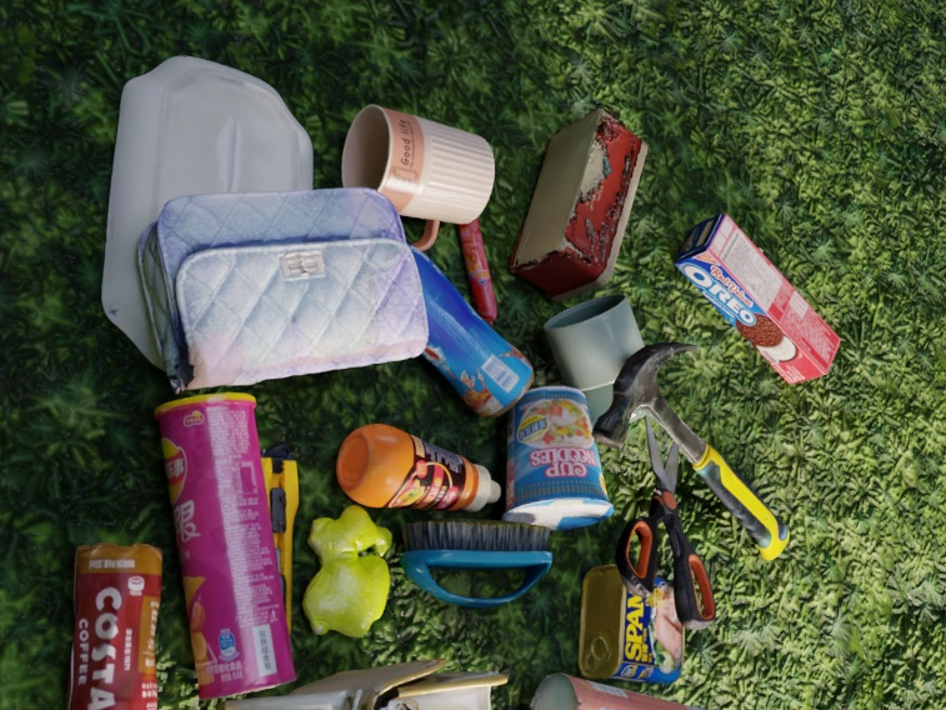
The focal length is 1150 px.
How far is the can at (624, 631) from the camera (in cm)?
104.9
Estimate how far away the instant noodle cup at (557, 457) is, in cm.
100.8
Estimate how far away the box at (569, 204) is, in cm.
107.2
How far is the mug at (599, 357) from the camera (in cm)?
106.9
